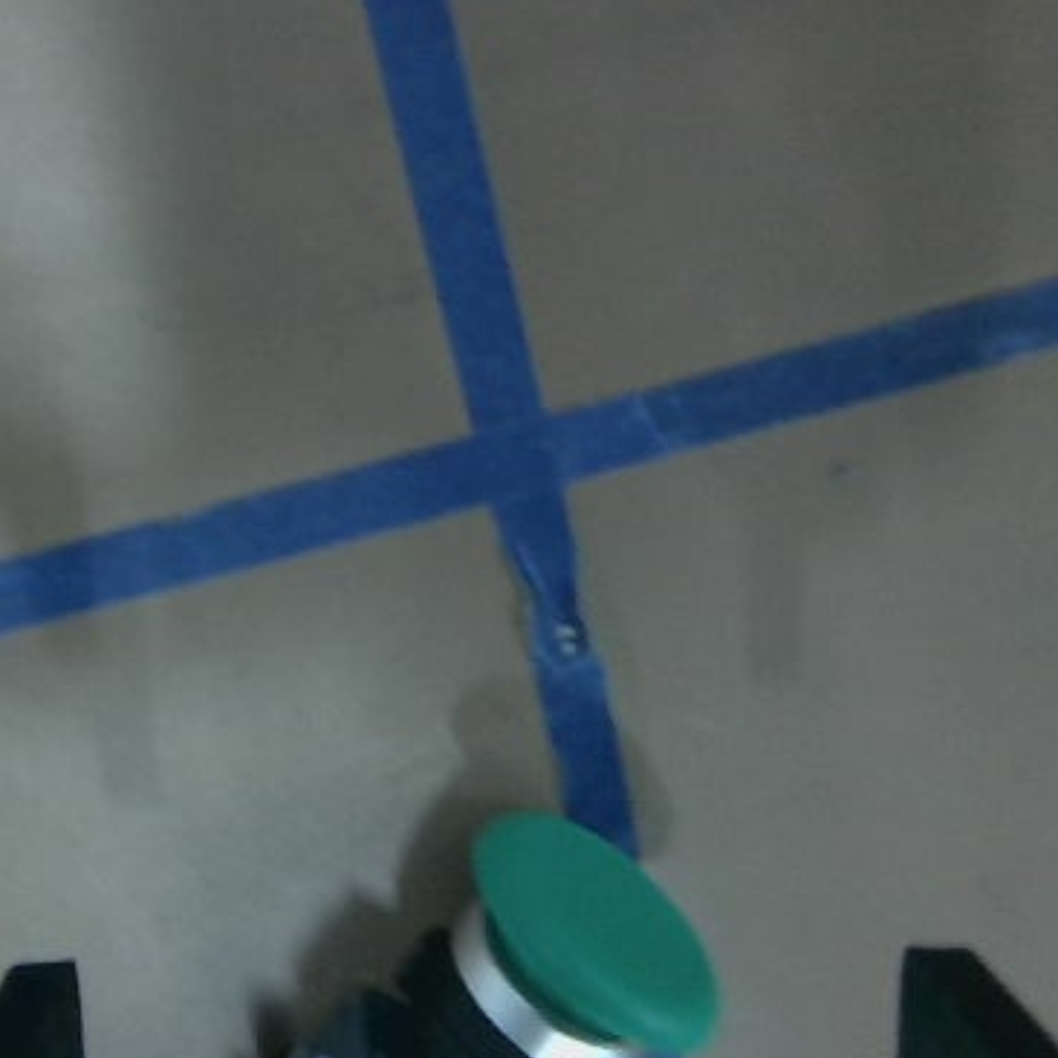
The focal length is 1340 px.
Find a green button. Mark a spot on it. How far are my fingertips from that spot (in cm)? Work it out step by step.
Where the fingertips would meet: at (479, 986), depth: about 16.0 cm
Green button: at (594, 946), depth: about 17.4 cm
Forward = object depth - fingertip depth = 17.4 - 16.0 = 1.4 cm
Right of the fingertips: about 1.6 cm
Down from the fingertips: about 0.0 cm
Straight-line distance = sqrt(forward^2 + right^2 + down^2) = sqrt(1.4^2 + 1.6^2 + 0.0^2) = 2.1 cm
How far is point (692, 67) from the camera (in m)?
0.17
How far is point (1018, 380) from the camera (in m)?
0.19
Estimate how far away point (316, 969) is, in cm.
20.4
